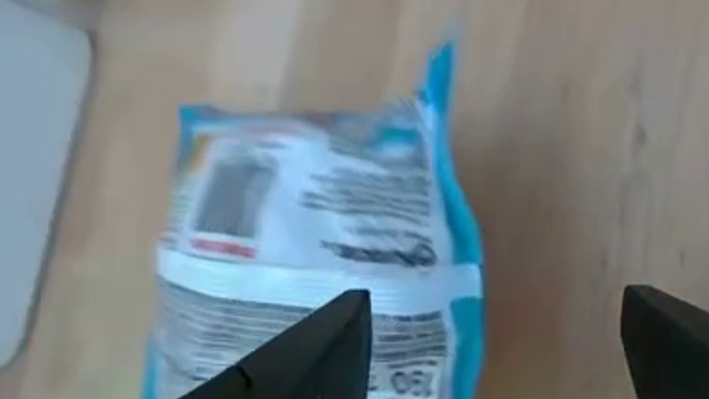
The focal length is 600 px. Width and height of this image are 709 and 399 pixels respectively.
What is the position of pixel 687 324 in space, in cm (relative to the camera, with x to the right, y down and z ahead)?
(4.8, 1.8, 8.0)

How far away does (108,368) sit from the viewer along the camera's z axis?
0.286 meters

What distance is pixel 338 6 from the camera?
220 millimetres

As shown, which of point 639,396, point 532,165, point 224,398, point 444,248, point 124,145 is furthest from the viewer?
point 124,145

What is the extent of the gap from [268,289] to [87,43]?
0.227 meters

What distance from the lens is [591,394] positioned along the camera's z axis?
0.145 meters

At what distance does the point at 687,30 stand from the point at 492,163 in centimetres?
6.3

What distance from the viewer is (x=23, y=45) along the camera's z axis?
0.295 metres

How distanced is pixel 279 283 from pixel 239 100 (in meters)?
0.125

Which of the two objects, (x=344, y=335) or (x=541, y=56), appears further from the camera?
(x=541, y=56)

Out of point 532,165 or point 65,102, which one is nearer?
point 532,165

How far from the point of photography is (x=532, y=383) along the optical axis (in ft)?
0.512

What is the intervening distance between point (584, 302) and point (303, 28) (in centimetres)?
14.5

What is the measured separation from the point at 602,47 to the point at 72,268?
271mm

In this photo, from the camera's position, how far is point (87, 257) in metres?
0.308

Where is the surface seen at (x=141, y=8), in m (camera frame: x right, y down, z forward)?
(-0.102, -0.093, 0.306)

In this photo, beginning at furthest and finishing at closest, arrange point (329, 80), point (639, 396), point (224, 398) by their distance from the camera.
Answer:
point (329, 80), point (639, 396), point (224, 398)

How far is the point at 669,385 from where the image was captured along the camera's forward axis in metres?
0.083

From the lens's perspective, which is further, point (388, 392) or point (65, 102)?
point (65, 102)

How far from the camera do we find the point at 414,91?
7.61 inches

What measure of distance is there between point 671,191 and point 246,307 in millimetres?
108

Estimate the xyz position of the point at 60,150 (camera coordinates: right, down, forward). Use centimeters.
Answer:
(-14.2, -2.4, 31.4)

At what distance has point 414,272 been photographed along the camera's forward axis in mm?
127
